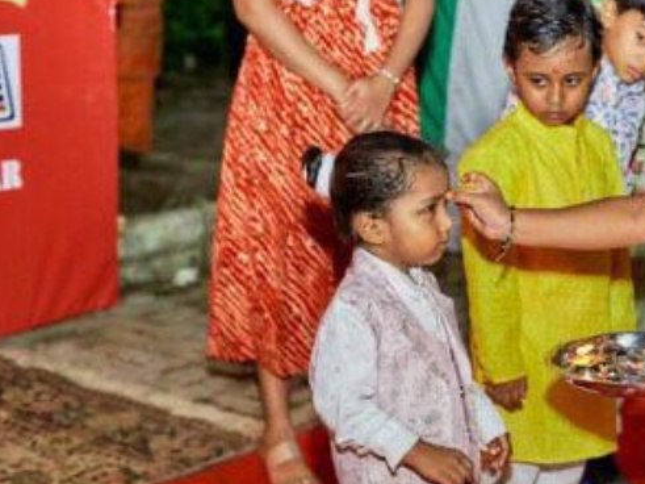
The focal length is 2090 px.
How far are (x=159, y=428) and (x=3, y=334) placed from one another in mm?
780

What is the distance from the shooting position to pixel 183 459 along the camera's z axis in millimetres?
4826

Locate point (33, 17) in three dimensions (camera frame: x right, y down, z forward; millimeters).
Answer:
(-726, -567, 5406)

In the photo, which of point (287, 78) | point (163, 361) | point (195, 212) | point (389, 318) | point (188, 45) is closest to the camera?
point (389, 318)

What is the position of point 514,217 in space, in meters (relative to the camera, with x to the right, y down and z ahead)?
(0.32, -0.04, 3.51)

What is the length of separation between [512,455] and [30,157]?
219 cm

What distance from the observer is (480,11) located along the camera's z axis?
630 centimetres

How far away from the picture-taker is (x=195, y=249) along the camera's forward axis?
263 inches

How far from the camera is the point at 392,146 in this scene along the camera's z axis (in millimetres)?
3329

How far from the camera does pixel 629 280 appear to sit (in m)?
3.90

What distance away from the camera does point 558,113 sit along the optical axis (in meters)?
3.68

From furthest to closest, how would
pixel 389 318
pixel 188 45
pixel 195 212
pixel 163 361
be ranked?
pixel 188 45 → pixel 195 212 → pixel 163 361 → pixel 389 318

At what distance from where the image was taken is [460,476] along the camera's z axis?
3.30 m

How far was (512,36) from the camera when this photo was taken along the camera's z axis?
12.4 feet

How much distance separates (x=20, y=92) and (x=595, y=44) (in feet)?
6.84

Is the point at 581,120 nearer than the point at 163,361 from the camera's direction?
Yes

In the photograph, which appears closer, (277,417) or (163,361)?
(277,417)

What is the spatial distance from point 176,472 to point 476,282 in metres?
1.33

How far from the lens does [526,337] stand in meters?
3.72

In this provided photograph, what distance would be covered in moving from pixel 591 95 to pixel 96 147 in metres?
1.84

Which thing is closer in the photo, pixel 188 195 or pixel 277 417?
pixel 277 417

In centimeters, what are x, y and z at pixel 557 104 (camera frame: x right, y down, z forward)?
(41, -24, 367)

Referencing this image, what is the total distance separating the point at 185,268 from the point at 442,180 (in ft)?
10.9
